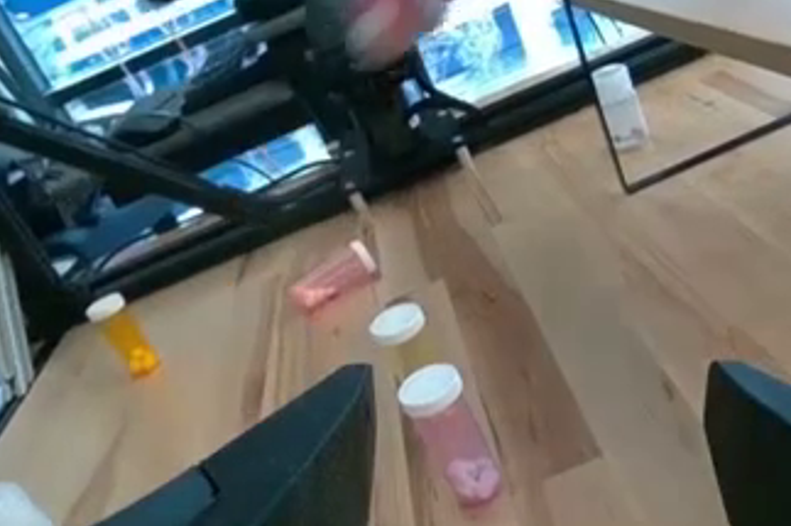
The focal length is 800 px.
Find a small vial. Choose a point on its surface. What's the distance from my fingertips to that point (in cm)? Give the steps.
Where the fingertips would meet: pixel (557, 393), depth: about 10.9 cm
Small vial: pixel (106, 314), depth: about 57.7 cm
Forward = object depth - fingertip depth = 57.7 - 10.9 = 46.8 cm
Right of the fingertips: about -28.3 cm
Down from the fingertips: about 2.3 cm
Straight-line distance = sqrt(forward^2 + right^2 + down^2) = sqrt(46.8^2 + (-28.3)^2 + 2.3^2) = 54.7 cm
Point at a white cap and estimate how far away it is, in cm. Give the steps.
Position in the image: (432, 390)
Edges: (403, 405), (460, 376)
Size in pixels = sqrt((460 - 403)^2 + (405 - 376)^2) = 64 px
Physical size: about 2.6 cm
Distance = focal length * physical size / size in pixels = 800 * 2.6 / 64 = 32.5 cm
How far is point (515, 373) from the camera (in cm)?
42.2
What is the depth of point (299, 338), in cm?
55.2
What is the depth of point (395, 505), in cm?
36.6
